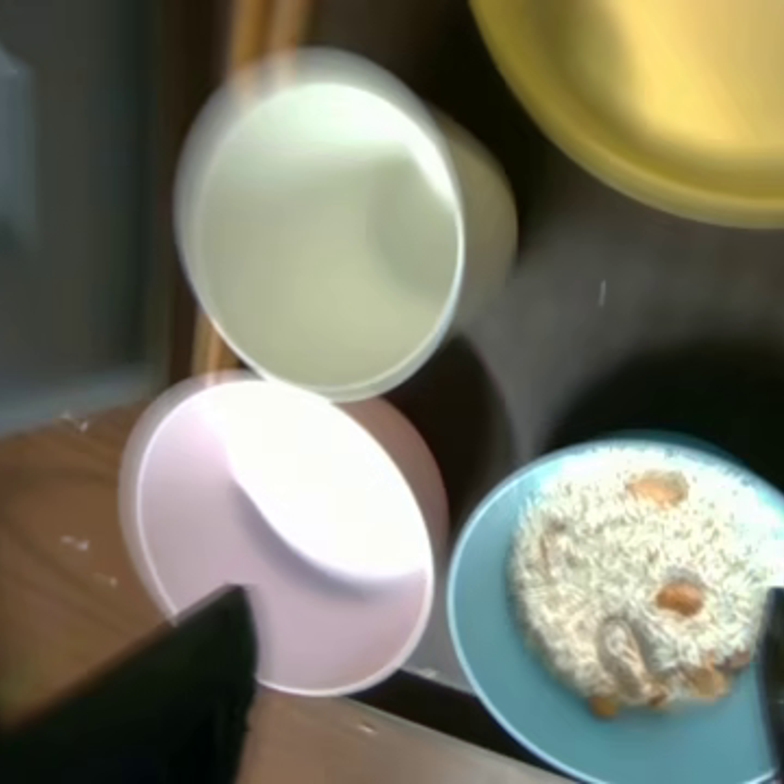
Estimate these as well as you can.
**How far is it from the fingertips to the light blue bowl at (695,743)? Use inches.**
roughly 6.8 inches

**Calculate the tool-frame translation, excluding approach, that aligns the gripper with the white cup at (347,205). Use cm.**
left by 5.2 centimeters, up by 2.9 centimeters

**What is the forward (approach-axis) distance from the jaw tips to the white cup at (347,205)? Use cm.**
roughly 16.9 centimeters

